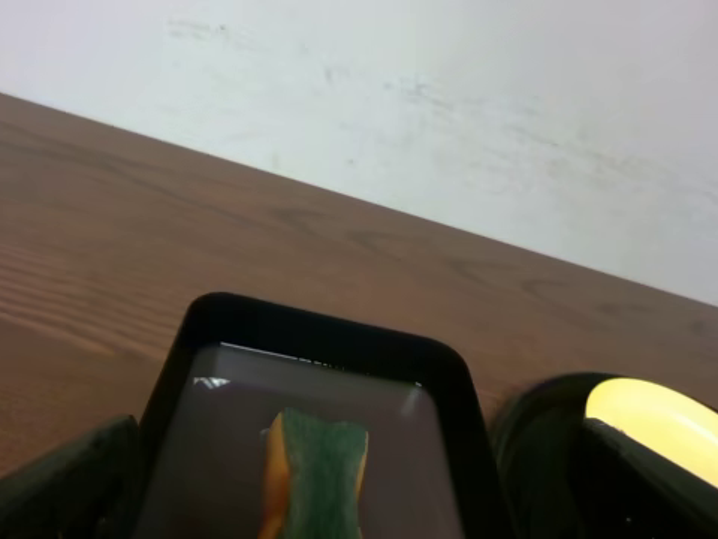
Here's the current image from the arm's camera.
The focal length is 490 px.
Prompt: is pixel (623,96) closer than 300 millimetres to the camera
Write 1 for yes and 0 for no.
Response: 0

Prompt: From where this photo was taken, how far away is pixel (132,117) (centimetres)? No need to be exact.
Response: In this image, the depth of pixel (132,117) is roughly 53 centimetres.

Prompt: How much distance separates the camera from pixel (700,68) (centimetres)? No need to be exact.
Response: From the viewpoint of this photo, pixel (700,68) is 52 centimetres away.

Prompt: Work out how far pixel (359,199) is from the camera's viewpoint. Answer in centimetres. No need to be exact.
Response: The depth of pixel (359,199) is 61 centimetres.

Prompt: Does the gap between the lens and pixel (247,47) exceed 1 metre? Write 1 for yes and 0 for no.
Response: 0

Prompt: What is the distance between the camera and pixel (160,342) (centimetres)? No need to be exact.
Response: The camera is separated from pixel (160,342) by 32 centimetres.

